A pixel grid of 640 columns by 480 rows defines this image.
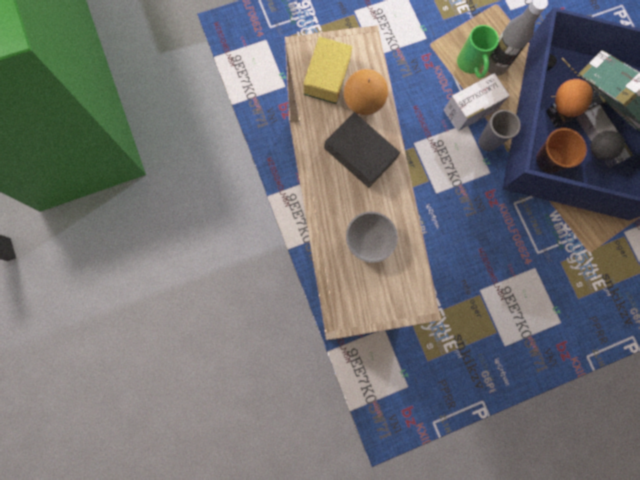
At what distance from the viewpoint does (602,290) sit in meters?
1.137

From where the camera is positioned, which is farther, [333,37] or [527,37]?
[527,37]

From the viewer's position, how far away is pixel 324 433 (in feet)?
5.998

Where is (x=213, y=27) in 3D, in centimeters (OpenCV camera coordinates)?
(-25.7, -51.3, 122.9)

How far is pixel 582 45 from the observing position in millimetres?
1222

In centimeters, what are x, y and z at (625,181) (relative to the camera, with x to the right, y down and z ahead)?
(71.2, -13.6, 118.7)

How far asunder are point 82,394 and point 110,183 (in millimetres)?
779

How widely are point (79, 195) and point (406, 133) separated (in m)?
1.344

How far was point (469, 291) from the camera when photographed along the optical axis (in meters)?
1.125

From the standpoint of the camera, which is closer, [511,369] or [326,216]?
[326,216]

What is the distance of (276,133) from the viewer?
118.1cm

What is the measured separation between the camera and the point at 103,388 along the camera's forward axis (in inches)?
72.06

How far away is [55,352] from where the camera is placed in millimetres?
1849

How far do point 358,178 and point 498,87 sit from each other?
1.753 ft

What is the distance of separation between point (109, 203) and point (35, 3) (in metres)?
0.804

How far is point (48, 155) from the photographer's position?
1.584 meters

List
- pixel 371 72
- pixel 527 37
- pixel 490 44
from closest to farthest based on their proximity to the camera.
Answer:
pixel 371 72 → pixel 527 37 → pixel 490 44

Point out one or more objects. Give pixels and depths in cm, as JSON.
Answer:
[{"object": "ball", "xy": [607, 145], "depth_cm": 110.7}, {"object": "box", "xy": [476, 102], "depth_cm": 113.7}]
